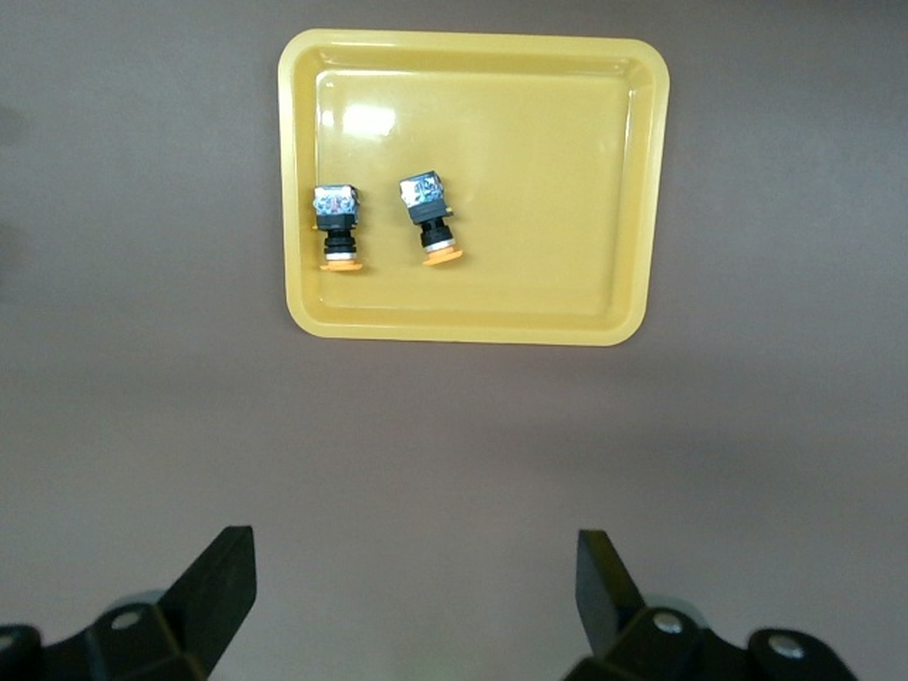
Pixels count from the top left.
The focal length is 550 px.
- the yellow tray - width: 334 mm
